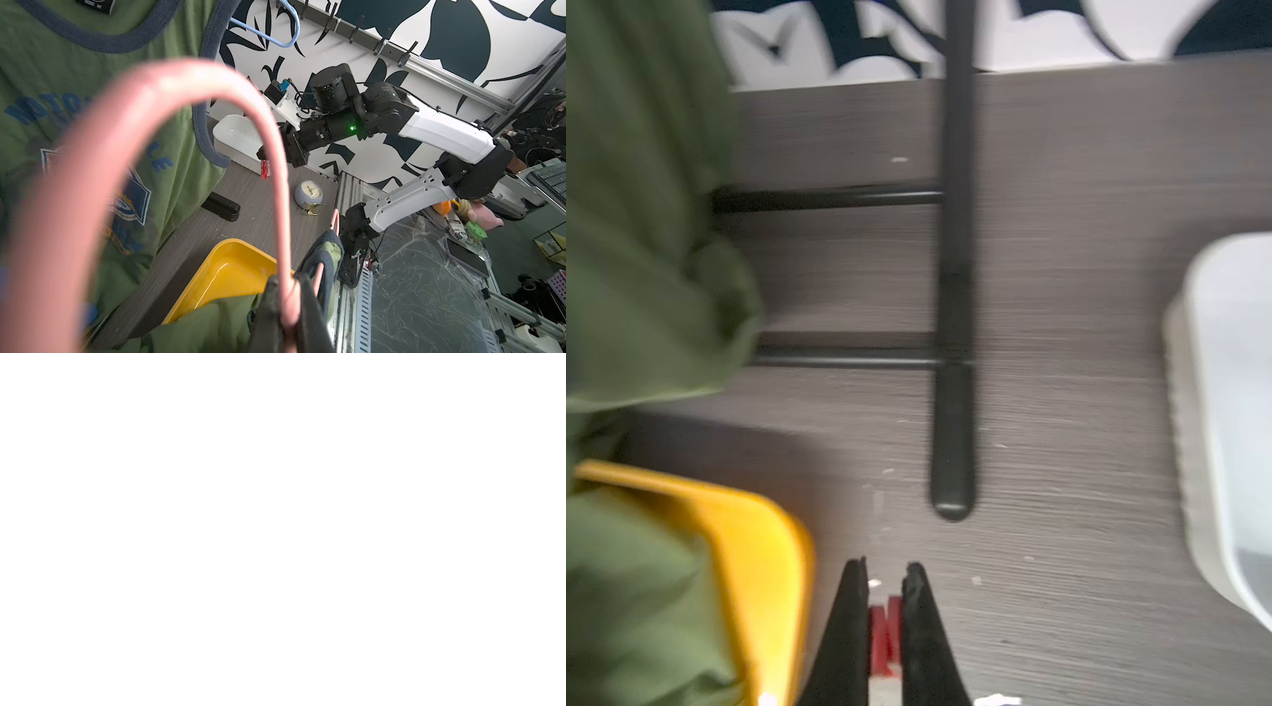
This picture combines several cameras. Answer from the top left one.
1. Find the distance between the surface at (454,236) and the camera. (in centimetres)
Around 89.7 centimetres.
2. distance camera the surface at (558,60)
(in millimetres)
Around 543 millimetres.
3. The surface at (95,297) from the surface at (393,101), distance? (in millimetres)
Around 579 millimetres.
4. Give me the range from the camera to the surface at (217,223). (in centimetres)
Around 63.9 centimetres.
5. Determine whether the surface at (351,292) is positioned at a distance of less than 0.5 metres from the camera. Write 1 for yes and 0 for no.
0
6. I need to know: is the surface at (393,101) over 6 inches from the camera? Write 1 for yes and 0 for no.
1
